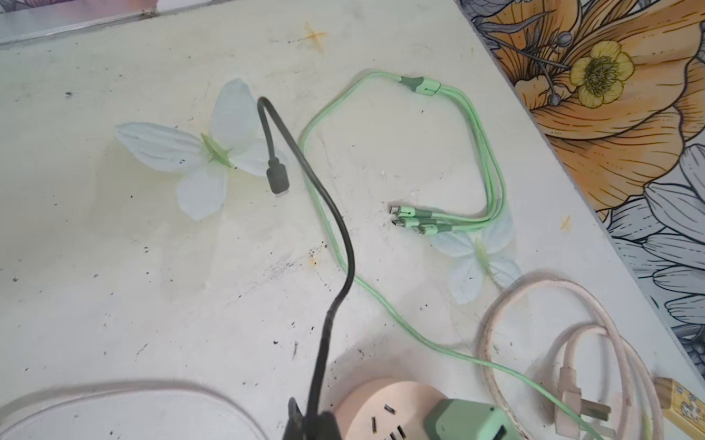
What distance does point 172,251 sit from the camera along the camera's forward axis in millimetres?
221

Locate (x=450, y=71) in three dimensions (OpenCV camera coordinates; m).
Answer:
(0.100, -0.145, 0.394)

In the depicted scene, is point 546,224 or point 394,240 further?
point 546,224

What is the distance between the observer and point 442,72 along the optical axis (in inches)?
15.30

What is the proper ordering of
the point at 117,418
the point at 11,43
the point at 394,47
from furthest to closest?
the point at 394,47 > the point at 11,43 > the point at 117,418

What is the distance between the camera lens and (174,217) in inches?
8.99

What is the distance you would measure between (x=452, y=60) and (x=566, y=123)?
0.18 m

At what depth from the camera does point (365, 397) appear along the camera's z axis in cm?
22.0

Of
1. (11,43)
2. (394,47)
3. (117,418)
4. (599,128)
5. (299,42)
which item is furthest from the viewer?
(599,128)

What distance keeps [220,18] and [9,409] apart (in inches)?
11.45

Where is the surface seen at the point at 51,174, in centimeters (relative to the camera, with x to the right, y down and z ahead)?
(-18.9, -2.7, 20.4)

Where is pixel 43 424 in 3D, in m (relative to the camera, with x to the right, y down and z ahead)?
(-0.163, 0.102, 0.167)

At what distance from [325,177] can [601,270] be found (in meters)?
0.31

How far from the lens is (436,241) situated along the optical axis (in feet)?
1.04

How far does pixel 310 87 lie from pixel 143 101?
0.441 feet

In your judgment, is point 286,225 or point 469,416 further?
point 286,225

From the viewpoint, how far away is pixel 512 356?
0.31 metres

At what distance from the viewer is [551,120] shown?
493 mm

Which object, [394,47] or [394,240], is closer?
[394,240]

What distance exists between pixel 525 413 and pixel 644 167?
0.31 m

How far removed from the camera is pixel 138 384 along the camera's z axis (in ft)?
0.63

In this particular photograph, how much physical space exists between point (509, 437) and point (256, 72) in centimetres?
29.2

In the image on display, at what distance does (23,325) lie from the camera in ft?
0.58
